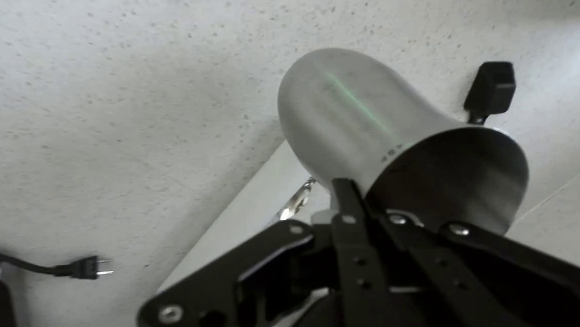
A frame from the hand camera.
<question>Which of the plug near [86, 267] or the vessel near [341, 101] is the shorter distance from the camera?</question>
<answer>the vessel</answer>
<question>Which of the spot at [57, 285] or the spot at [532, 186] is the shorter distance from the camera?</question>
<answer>the spot at [57, 285]</answer>
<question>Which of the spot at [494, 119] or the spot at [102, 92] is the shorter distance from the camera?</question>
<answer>the spot at [102, 92]</answer>
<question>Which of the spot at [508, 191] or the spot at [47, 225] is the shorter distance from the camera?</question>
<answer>the spot at [508, 191]</answer>
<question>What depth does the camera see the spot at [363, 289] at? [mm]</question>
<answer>86 mm</answer>
